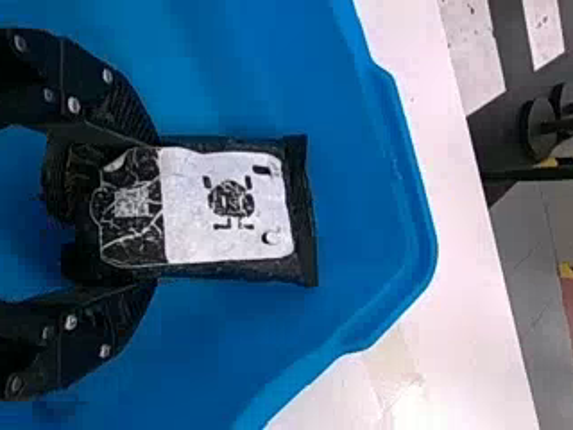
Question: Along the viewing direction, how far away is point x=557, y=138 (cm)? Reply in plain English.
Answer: The z-distance from the camera to point x=557, y=138 is 217.3 cm.

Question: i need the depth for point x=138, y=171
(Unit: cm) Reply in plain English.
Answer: Point x=138, y=171 sits 16.7 cm from the camera.

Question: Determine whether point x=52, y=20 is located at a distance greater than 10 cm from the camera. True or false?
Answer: true

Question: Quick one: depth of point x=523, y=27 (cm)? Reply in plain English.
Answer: In this image, the depth of point x=523, y=27 is roughly 194.1 cm.

